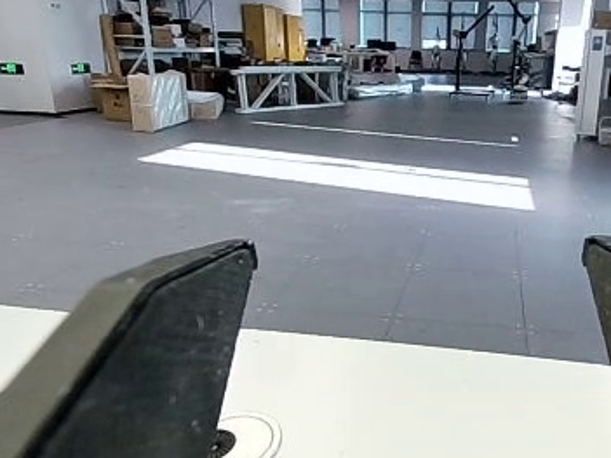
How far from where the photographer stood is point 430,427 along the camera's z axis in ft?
1.128

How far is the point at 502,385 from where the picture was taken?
0.376m

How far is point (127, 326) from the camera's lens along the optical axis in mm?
69

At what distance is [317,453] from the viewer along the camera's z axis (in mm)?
334

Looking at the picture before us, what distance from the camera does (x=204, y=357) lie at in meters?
0.087

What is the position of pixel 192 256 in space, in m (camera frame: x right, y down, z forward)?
(-0.017, 0.004, 0.085)

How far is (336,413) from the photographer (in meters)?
0.368

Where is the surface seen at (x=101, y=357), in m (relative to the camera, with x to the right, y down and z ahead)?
(-0.022, 0.014, 0.065)

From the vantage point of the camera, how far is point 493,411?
13.81 inches

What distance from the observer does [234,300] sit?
0.323 ft

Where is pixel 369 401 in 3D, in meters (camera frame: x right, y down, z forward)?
(0.046, 0.123, 0.375)

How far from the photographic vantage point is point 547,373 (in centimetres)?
38.3
